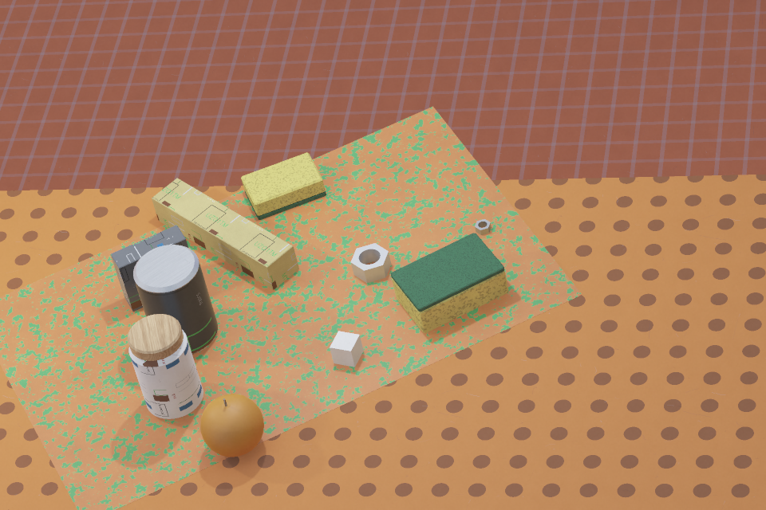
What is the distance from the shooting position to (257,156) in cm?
455.9

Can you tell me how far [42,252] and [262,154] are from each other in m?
1.260

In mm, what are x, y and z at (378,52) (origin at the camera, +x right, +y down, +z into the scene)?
(-7, -337, 4695)

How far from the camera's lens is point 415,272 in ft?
10.295

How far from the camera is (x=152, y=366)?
3.032 metres

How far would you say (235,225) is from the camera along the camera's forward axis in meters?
3.247

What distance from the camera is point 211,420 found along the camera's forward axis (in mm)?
3005

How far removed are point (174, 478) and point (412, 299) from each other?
32.8cm

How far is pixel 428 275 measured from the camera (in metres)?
3.131

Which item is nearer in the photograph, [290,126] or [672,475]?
[672,475]

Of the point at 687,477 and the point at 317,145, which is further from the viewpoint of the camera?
the point at 317,145

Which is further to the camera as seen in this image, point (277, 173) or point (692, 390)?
point (277, 173)

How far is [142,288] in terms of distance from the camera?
3.097 meters

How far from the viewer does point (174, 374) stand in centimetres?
304.5

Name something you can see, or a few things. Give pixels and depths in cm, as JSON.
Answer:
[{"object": "nut", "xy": [369, 256], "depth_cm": 321.5}, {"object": "sponge", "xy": [283, 186], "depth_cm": 329.6}]

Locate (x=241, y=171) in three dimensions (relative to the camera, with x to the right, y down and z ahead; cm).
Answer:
(-22.7, -13.4, 453.9)

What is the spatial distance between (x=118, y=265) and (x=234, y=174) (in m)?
1.364

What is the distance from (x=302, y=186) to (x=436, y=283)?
25.6 cm
